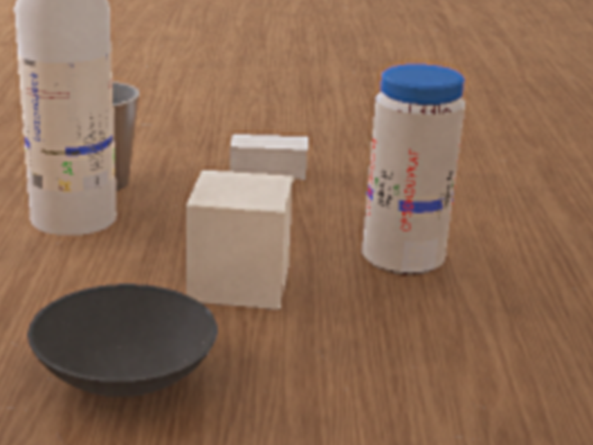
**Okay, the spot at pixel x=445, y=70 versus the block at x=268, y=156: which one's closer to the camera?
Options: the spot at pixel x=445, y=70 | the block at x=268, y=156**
the spot at pixel x=445, y=70

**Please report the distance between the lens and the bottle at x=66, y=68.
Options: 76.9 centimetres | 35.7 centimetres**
76.9 centimetres

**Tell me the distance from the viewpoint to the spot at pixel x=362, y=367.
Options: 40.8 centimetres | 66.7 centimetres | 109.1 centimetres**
66.7 centimetres

